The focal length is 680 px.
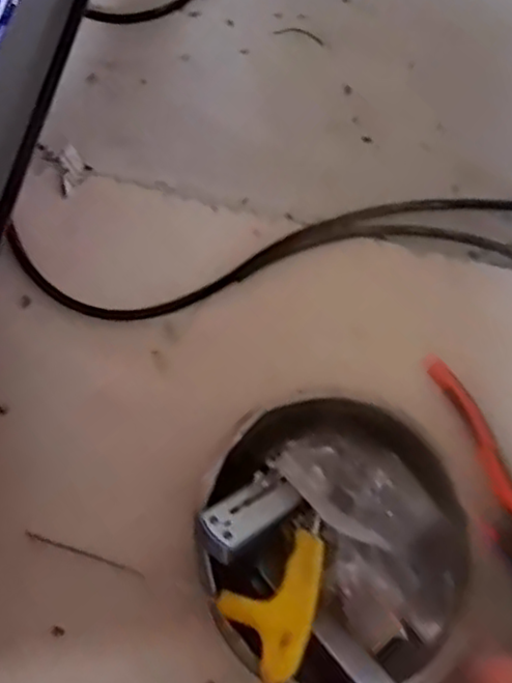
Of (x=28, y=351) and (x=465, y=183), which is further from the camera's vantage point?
(x=465, y=183)

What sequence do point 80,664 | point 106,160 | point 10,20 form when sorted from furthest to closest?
1. point 106,160
2. point 80,664
3. point 10,20

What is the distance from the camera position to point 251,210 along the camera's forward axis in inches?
23.44

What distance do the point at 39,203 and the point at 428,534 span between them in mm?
389

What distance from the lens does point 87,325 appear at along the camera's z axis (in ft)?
1.860

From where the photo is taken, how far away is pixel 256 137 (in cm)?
61.0

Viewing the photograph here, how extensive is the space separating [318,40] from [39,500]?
1.563 feet

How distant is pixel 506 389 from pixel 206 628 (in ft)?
0.943

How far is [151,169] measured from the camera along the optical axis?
23.62 inches

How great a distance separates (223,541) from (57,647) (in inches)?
6.06

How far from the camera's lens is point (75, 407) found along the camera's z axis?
0.556 m

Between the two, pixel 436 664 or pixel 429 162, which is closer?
pixel 436 664

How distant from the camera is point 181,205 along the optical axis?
0.593 metres

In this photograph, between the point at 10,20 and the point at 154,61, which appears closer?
the point at 10,20

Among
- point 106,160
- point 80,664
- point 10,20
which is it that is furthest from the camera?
point 106,160

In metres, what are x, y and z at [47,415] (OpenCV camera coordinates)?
(-0.166, 0.053, 0.553)

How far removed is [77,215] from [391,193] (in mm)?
280

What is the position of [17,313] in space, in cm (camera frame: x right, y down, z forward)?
(-19.9, -2.5, 56.2)

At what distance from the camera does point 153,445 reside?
55.1cm

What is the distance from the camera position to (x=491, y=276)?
59.4 cm

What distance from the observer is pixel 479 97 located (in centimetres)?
63.3

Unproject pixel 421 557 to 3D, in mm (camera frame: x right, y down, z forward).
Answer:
(104, 131, 502)

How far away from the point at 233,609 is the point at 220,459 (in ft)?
0.286
